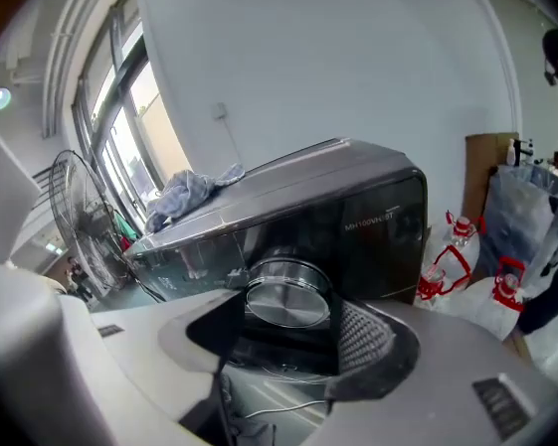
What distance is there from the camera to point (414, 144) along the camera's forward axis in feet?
1.72

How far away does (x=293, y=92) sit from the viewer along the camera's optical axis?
563 millimetres

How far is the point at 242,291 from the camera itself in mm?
92

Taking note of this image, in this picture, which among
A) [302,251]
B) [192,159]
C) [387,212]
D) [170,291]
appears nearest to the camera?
[387,212]

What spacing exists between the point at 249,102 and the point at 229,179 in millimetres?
529

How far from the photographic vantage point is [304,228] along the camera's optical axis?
8.9cm

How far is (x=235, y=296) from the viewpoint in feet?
0.28

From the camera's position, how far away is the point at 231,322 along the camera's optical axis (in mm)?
80

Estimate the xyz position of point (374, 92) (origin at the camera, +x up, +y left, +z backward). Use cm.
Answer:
(59.2, -42.6, -46.3)

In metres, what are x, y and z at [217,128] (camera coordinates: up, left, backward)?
(0.532, 0.360, -0.740)

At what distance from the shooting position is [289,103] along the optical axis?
1.955 ft

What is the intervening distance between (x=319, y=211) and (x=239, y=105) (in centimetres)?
86.1

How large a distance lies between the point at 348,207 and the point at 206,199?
311 millimetres

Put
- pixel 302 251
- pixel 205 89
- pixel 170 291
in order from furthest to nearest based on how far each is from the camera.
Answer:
pixel 205 89 → pixel 170 291 → pixel 302 251

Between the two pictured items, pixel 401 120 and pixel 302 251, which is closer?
pixel 302 251

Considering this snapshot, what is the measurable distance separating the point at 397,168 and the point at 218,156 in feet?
3.12

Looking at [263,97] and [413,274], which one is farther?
[263,97]

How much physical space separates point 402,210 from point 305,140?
0.73 m

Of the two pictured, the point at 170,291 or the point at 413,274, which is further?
the point at 170,291

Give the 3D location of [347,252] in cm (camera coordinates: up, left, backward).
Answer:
(-2.0, -4.4, -9.1)

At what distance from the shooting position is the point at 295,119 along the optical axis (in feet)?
2.07

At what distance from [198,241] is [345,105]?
786 millimetres

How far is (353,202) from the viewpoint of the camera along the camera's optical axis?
7.6 cm
